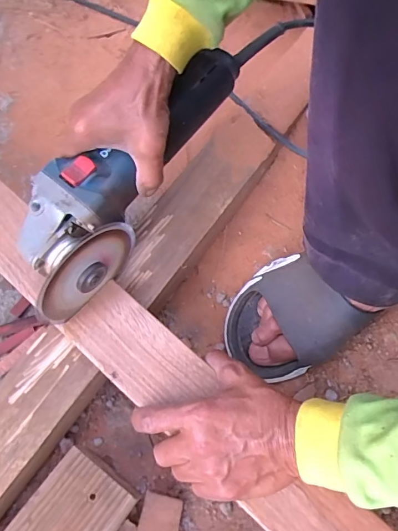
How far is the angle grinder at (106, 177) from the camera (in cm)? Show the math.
Edges: (286, 21), (48, 322)
Actual size ≈ 35.2 cm
Size in pixels = √((286 − 48)² + (322 − 21)²) = 384 px
Focal length ≈ 410 px
Distance from the camera = focal length × actual size ÷ size in pixels = 410 × 35.2 ÷ 384 = 37.6 cm
